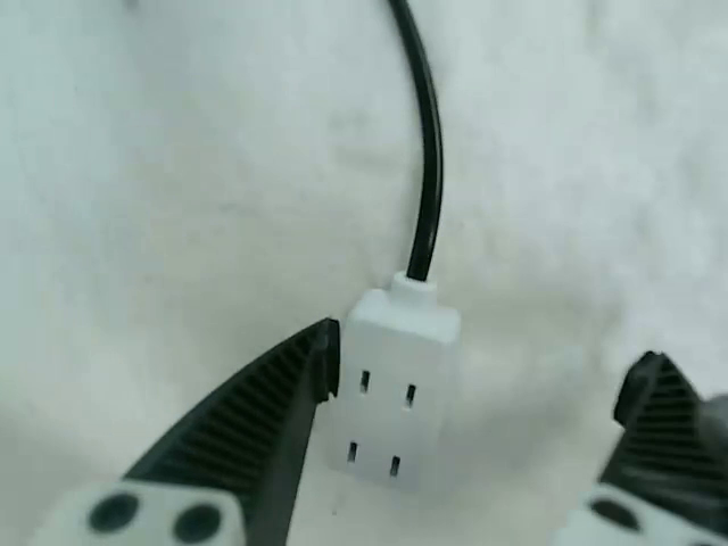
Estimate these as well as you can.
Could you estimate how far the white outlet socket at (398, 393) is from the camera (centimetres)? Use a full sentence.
Measured from the camera, the white outlet socket at (398, 393) is 15.0 centimetres away.
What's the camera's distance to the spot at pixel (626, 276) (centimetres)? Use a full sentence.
In this image, the depth of the spot at pixel (626, 276) is roughly 12.8 centimetres.
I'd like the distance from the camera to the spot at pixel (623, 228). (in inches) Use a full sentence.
The spot at pixel (623, 228) is at a depth of 4.9 inches.
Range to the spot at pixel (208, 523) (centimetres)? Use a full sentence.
Relative to the camera, the spot at pixel (208, 523) sits at a depth of 7.1 centimetres.
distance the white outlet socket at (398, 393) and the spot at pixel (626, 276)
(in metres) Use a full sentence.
As the crow flies, the white outlet socket at (398, 393) to the spot at pixel (626, 276) is 0.069 metres.
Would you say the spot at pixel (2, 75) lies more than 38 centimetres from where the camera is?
No.
